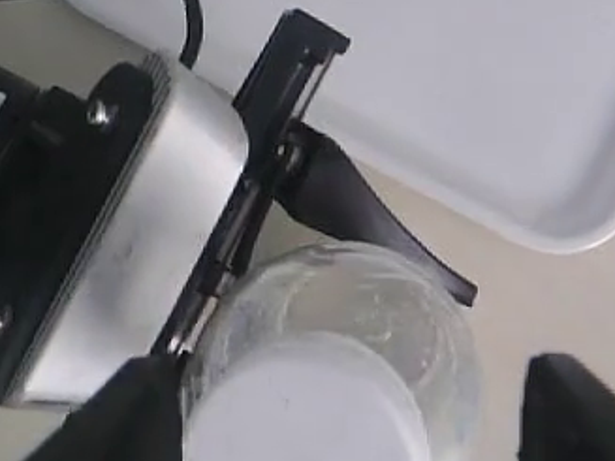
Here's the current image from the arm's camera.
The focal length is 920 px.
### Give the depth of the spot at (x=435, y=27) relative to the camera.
37.3 cm

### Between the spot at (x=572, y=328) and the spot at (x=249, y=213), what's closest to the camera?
the spot at (x=249, y=213)

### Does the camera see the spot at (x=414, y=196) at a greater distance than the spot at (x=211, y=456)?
yep

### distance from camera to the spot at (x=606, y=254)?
36.5 cm

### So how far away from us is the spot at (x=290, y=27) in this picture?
26.3 cm

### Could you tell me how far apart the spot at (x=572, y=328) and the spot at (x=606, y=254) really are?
3.2 cm

